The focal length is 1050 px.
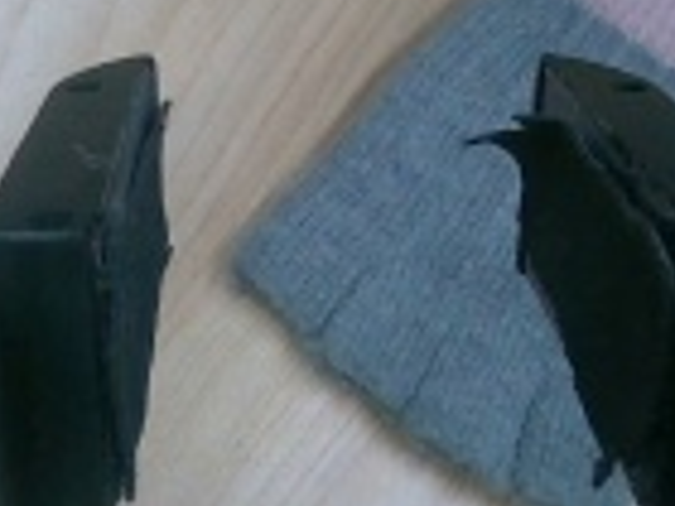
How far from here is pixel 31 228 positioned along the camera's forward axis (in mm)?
78

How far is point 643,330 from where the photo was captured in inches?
3.41

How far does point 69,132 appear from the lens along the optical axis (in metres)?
0.09

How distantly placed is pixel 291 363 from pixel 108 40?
7.8cm

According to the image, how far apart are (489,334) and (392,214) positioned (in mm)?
31

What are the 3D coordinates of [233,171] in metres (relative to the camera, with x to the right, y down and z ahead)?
(-0.022, -0.017, 0.218)

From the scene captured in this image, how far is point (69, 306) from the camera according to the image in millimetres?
80

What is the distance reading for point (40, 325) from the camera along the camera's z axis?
0.08m

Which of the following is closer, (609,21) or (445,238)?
(445,238)

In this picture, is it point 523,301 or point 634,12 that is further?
point 634,12

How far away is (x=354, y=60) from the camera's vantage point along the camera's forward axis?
0.766 feet

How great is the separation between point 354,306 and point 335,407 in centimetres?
2.0

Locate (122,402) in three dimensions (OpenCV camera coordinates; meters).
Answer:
(-0.018, 0.012, 0.086)

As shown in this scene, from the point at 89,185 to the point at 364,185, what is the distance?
13.4 centimetres

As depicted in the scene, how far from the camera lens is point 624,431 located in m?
0.09

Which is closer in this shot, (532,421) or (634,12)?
(532,421)

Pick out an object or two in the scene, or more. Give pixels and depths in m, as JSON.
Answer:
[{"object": "near-edge glove", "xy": [436, 224], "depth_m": 0.218}]

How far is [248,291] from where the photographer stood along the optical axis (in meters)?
0.21
